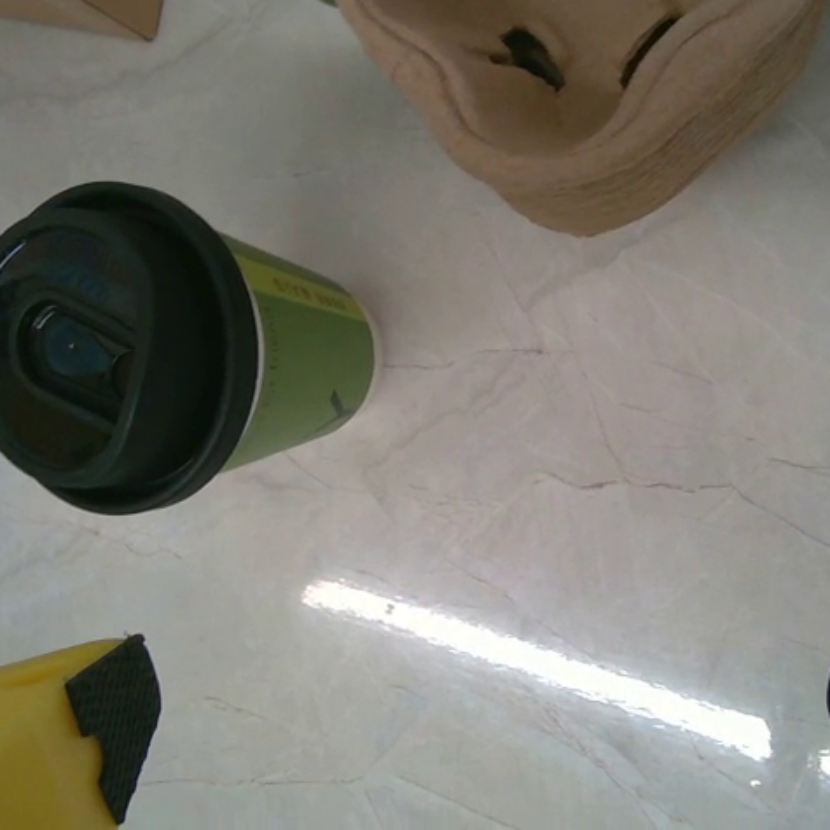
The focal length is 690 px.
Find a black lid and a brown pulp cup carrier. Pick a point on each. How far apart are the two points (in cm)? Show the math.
Black lid: pixel (110, 324), depth ~ 16.7 cm
Brown pulp cup carrier: pixel (587, 103), depth ~ 19.0 cm
Gap in the image plane ~ 13.6 cm
Depth gap = 19.0 - 16.7 = 2.3 cm
Straight-line distance = sqrt(gap in the image plane**2 + depth gap**2) = sqrt(13.6**2 + 2.3**2) = 13.8 cm
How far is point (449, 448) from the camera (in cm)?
27.1
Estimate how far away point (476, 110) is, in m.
0.162
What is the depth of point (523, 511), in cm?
26.2
